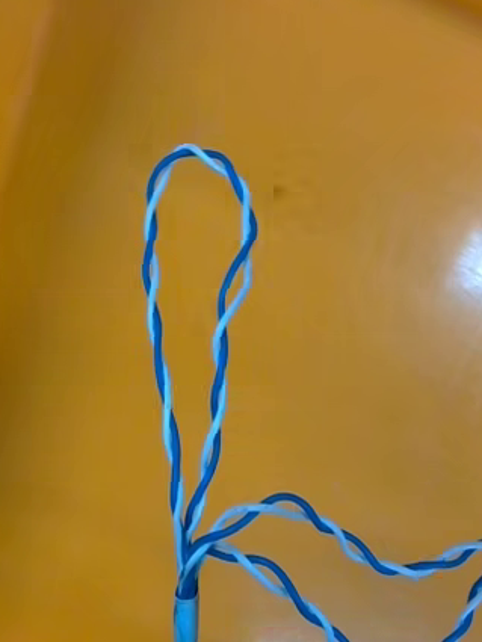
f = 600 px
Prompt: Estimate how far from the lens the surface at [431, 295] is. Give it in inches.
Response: 7.6 inches

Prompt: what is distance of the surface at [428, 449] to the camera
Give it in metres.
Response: 0.202 metres

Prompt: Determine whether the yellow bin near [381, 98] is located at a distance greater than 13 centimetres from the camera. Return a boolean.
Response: True

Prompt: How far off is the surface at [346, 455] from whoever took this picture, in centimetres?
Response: 20.0 centimetres

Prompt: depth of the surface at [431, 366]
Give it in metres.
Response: 0.197 metres

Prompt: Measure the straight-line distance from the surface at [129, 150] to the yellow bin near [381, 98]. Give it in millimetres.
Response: 74 millimetres

